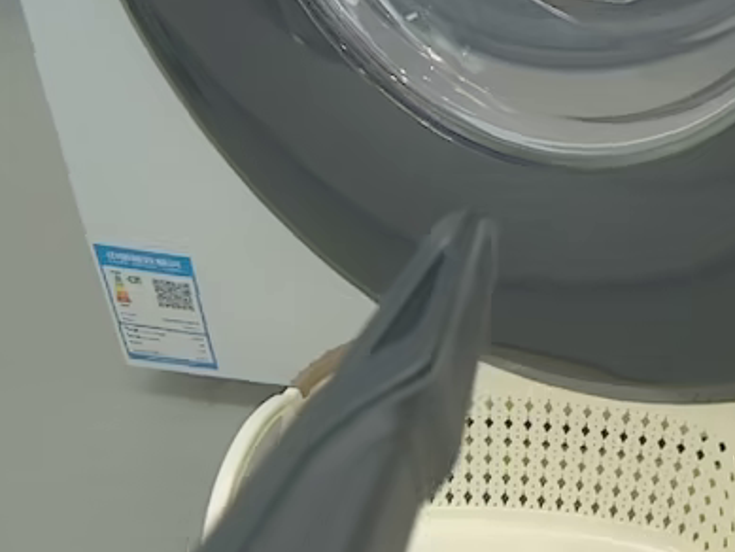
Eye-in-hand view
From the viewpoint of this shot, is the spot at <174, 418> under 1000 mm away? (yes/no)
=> Yes.
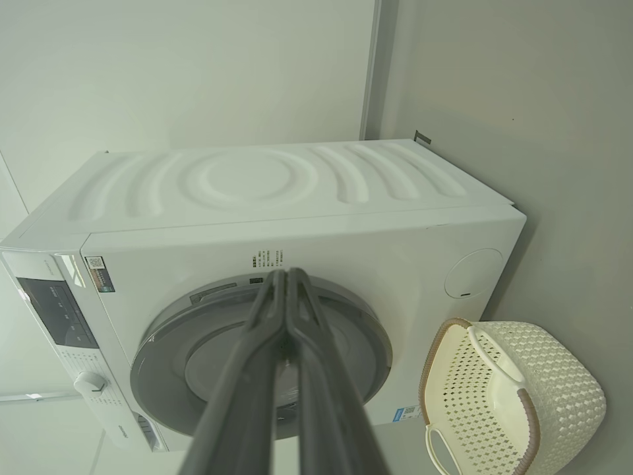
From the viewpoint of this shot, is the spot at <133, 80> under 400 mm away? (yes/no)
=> No.
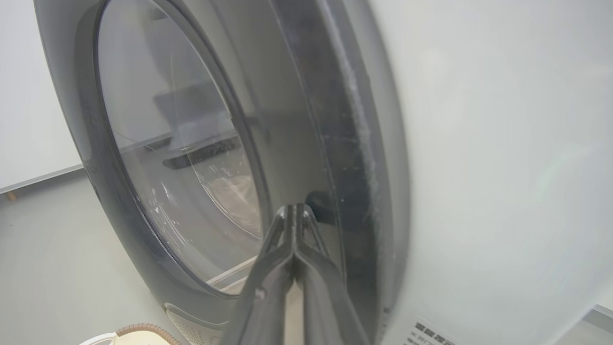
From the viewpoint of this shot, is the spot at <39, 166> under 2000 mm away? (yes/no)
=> Yes.
